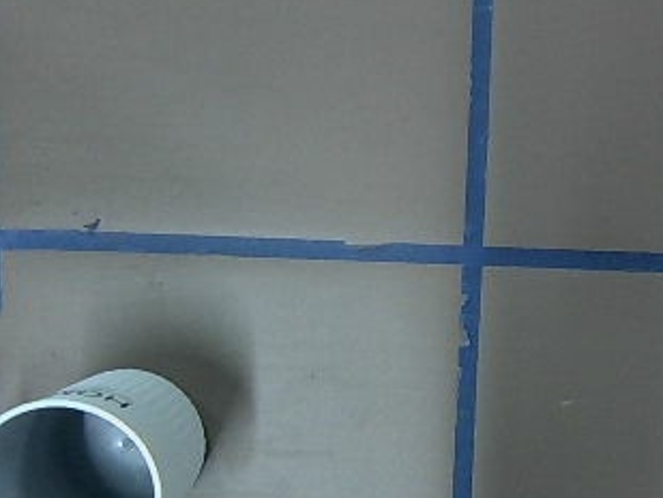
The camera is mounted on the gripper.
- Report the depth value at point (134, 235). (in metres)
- 0.516 metres.
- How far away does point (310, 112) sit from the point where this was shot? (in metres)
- 0.503 metres.
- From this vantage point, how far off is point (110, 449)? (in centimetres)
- 52.4 centimetres.
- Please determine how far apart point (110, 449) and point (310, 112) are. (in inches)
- 7.9 inches.
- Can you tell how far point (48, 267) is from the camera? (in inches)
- 20.5 inches.
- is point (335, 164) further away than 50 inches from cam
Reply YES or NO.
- NO.
